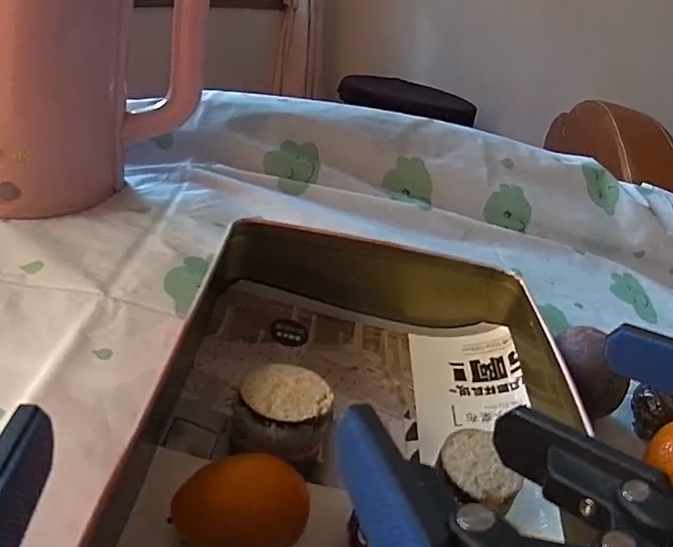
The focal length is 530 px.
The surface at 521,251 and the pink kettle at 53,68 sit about 36.5cm from each other.
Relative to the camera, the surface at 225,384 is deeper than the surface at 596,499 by 10.9cm.
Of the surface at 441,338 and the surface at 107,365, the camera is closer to the surface at 107,365.
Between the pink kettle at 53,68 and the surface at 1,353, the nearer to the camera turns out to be the surface at 1,353.
